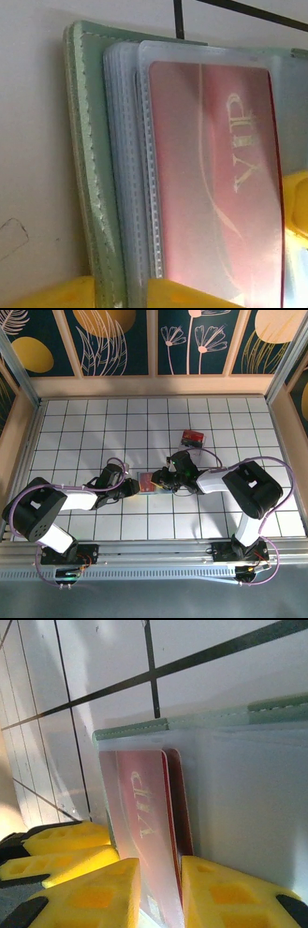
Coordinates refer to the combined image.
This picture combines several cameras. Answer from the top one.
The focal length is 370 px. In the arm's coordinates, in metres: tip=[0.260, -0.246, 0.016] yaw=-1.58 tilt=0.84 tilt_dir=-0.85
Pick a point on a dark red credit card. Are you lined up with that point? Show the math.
Dark red credit card: at (211, 178)
Where the gripper would land, going straight down: (121, 296)
Offset right in the image ≈ 0.024 m
Offset up in the image ≈ 0.030 m
Image right, in the arm's axes = (cos(yaw), sin(yaw)) = (cos(-1.58), sin(-1.58)) = (-0.009, -1.000)
Image up, in the arm's axes = (-sin(yaw), cos(yaw)) = (1.000, -0.009)
Move = offset right × image right + offset up × image up = 0.024 × (-0.009, -1.000) + 0.030 × (1.000, -0.009) = (0.030, -0.024) m
Goal = tip + move = (0.260, -0.246) + (0.030, -0.024) = (0.290, -0.270) m
Distance to move = √(0.030² + (-0.024)²) = 0.038 m
Lined up (within 0.02 m)? 0.038 ≥ 0.02, so no
